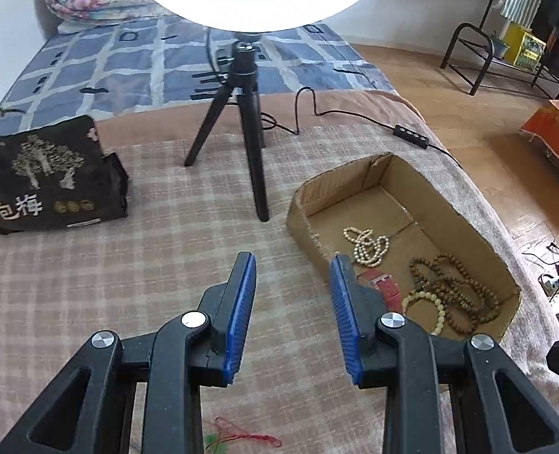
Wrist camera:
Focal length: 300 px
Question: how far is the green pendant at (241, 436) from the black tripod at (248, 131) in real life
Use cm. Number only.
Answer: 30.4

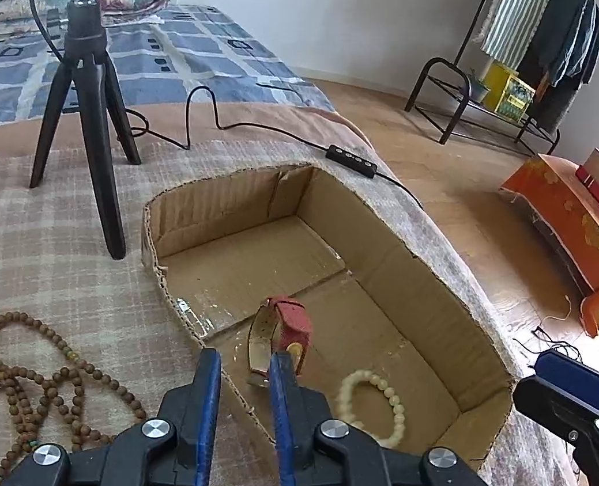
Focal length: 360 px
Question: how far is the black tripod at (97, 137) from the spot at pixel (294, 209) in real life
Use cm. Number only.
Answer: 19.1

